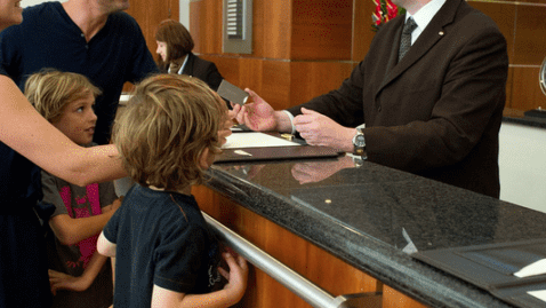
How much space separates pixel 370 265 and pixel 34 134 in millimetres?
834

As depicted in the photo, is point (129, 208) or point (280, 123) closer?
point (129, 208)

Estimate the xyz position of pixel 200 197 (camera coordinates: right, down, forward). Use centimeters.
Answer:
(-18, 11, 204)

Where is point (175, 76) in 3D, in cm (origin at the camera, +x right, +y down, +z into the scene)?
(-21, -16, 173)

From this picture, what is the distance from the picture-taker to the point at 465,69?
236 cm

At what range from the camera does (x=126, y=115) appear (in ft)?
5.30

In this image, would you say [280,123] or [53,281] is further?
[280,123]

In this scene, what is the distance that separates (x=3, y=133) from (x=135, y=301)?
1.41 feet

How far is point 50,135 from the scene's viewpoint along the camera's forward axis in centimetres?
169

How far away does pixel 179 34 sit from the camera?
544cm

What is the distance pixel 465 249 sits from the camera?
3.69 ft

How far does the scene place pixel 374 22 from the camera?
25.3 ft

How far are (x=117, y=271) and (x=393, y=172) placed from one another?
26.0 inches

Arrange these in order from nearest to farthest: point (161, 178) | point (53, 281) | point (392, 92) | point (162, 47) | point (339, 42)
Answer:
point (161, 178), point (53, 281), point (392, 92), point (162, 47), point (339, 42)

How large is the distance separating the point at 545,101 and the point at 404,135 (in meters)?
7.49

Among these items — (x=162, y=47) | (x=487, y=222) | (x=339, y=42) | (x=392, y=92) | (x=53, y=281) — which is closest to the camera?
(x=487, y=222)

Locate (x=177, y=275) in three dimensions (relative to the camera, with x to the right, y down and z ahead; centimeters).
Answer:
(-18, 23, 154)

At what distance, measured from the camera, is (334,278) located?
137 cm

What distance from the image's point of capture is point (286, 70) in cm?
786

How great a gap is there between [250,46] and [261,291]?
273 inches

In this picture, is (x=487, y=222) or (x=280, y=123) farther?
(x=280, y=123)

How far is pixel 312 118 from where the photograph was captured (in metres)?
2.21

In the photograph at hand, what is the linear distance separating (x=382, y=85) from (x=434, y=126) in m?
0.38
